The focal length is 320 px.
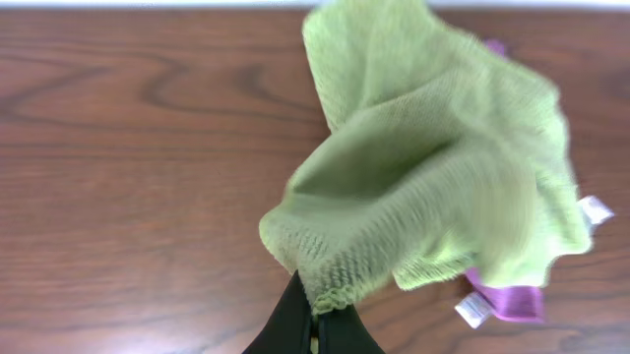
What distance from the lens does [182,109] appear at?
30.7 cm

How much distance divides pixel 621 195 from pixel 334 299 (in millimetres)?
393

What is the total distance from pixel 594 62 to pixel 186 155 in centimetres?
43.7

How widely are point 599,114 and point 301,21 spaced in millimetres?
328

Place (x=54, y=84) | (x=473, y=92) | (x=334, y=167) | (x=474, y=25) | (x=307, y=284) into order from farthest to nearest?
(x=474, y=25), (x=54, y=84), (x=473, y=92), (x=334, y=167), (x=307, y=284)

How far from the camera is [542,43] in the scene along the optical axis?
34.2 centimetres

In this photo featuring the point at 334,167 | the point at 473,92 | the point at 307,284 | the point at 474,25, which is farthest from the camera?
the point at 474,25

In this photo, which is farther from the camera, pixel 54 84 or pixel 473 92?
pixel 54 84

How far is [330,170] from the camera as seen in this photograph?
0.834 feet

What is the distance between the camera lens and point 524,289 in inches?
10.36

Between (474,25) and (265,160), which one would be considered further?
(474,25)

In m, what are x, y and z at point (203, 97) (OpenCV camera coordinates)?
(-0.106, -0.076, 0.311)

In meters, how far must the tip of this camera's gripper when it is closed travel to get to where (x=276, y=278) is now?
0.204

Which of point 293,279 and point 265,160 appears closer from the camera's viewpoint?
point 293,279

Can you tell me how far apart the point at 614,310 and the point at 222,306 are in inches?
14.46

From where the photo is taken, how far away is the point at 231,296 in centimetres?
28.4

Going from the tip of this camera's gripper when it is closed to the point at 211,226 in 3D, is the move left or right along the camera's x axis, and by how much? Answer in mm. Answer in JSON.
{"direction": "left", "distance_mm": 92}

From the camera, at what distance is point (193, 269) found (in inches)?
11.23

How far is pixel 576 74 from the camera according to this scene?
0.338 meters

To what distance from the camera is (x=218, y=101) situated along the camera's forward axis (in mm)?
311

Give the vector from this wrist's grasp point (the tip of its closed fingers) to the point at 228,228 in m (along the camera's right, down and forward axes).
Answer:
(-0.076, 0.014, 0.198)

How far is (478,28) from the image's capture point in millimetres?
341

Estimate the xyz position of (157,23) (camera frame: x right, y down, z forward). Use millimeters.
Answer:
(-157, -154, 320)

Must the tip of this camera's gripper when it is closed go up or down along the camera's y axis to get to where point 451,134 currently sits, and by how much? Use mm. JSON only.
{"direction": "up", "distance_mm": 69}

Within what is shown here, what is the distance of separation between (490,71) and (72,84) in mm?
397

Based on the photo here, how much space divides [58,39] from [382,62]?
0.318 m

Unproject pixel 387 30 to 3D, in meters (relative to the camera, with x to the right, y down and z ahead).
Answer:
(0.073, -0.140, 0.308)
